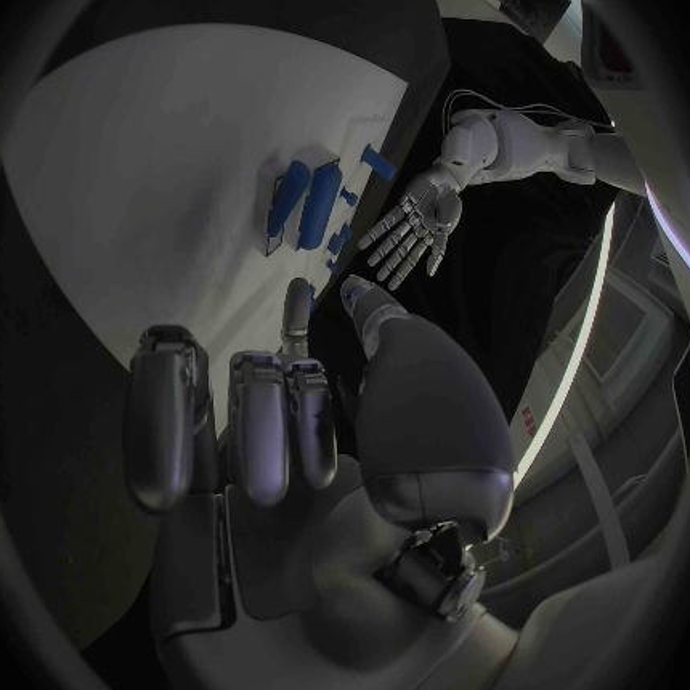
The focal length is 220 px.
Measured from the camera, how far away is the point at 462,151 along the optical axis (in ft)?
0.902

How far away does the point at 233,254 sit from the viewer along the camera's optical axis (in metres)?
0.136

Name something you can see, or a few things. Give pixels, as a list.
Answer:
- board (148, 158)

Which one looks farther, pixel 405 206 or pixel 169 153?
pixel 405 206

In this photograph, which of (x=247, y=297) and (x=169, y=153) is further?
(x=247, y=297)

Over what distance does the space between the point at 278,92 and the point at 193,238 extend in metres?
0.080

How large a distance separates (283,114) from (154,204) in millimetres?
85

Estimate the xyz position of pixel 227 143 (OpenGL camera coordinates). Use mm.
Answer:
(-56, 78, -77)

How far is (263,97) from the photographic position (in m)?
0.076

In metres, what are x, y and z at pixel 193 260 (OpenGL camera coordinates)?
(-0.087, 0.038, -0.101)

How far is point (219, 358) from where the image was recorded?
0.641ft

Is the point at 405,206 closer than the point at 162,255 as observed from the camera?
No

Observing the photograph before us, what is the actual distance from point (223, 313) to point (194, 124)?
0.130m

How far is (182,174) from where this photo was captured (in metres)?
0.065

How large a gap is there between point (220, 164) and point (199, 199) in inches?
0.70

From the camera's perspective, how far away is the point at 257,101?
7.5 centimetres

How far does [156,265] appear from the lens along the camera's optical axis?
7.7 cm

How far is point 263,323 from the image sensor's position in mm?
275
